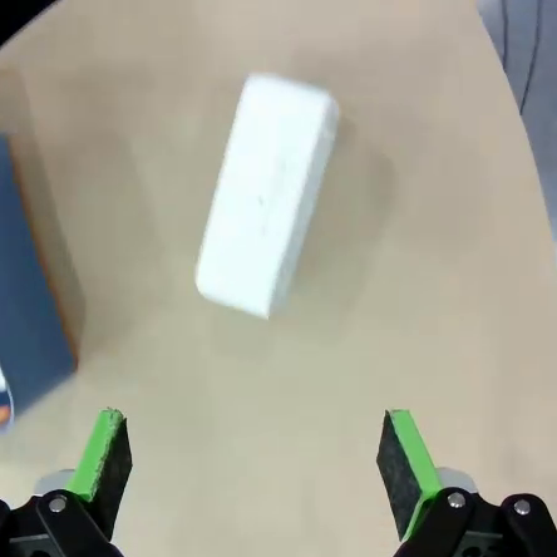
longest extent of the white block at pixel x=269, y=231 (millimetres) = 135
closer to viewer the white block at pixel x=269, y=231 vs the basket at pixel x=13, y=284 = white block
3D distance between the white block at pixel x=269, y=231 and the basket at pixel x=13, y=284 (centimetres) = 24
